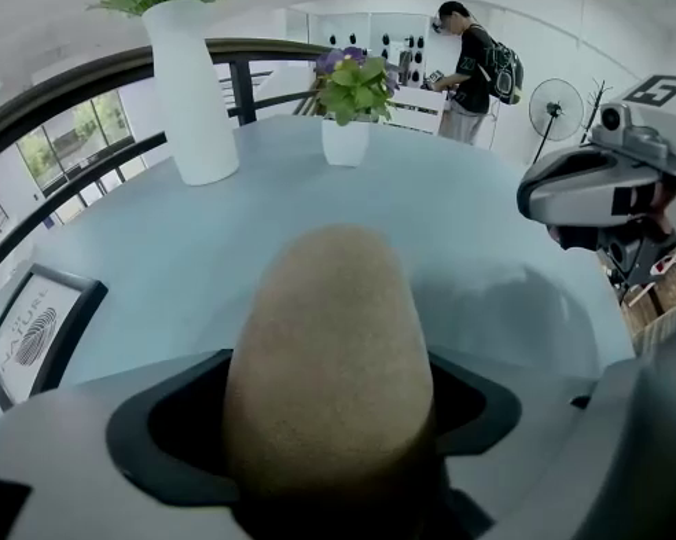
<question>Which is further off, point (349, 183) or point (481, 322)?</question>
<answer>point (349, 183)</answer>
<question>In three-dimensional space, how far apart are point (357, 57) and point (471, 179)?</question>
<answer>approximately 250 mm</answer>
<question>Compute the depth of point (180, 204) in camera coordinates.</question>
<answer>approximately 211 mm</answer>
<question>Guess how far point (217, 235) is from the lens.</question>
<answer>approximately 179 mm</answer>
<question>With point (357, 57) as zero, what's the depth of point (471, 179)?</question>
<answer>approximately 114 mm</answer>
